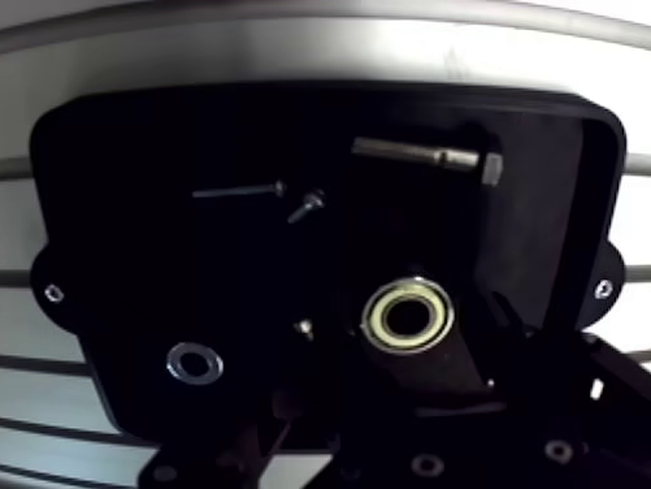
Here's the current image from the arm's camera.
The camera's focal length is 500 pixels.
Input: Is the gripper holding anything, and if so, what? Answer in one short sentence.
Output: The gripper doesn't appear to be holding anything.
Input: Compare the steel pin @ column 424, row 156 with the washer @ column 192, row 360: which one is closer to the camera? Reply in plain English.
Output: Pretty sure it's the steel pin.
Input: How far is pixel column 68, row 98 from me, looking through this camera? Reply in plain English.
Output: Close to 0.153 m.
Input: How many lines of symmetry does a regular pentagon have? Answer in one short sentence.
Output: A regular pentagon has five lines of symmetry.
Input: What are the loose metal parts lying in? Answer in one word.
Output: Tray
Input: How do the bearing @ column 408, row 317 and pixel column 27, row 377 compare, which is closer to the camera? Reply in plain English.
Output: The bearing @ column 408, row 317 is closest.
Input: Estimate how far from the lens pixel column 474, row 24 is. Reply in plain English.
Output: That's 0.145 m.
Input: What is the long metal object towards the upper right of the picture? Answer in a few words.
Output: A large metal bolt
